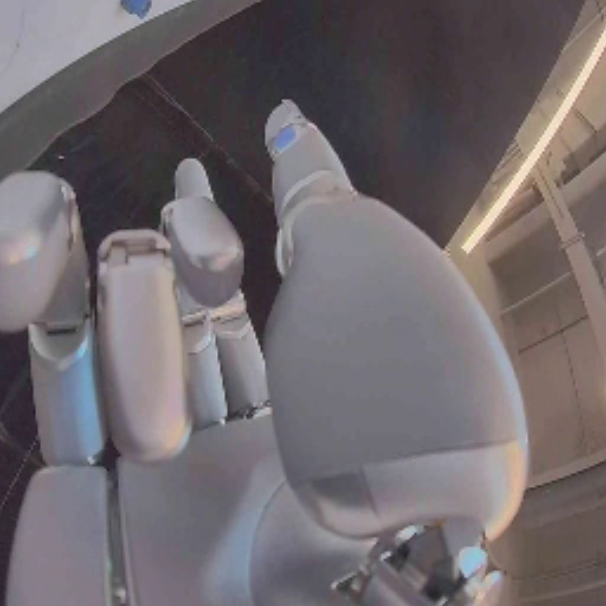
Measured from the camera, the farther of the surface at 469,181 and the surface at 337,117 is the surface at 469,181.
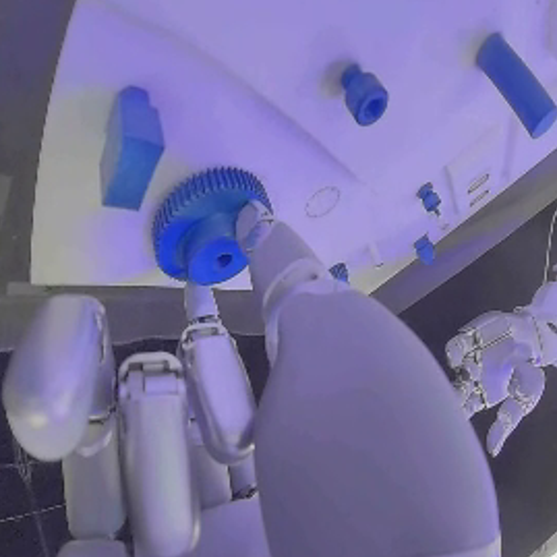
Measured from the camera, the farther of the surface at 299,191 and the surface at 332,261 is the surface at 332,261.
